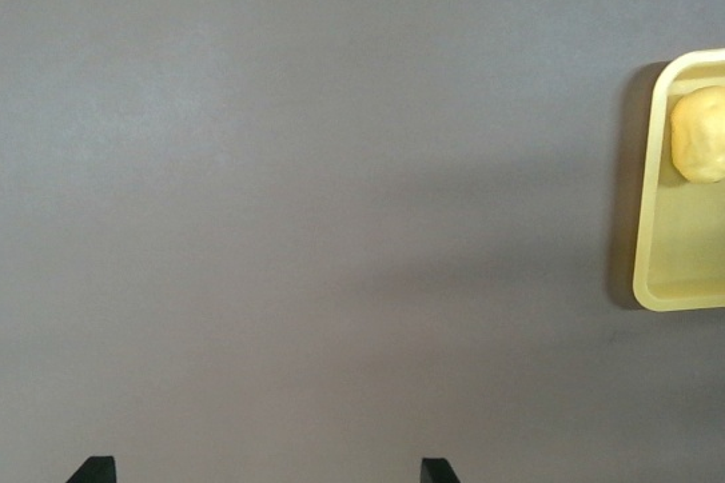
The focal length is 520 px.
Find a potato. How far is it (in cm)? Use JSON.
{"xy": [701, 135], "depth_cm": 50.0}
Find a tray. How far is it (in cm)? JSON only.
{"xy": [673, 283], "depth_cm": 56.7}
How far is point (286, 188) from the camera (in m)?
0.556
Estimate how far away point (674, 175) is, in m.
0.536
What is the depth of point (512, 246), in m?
0.565
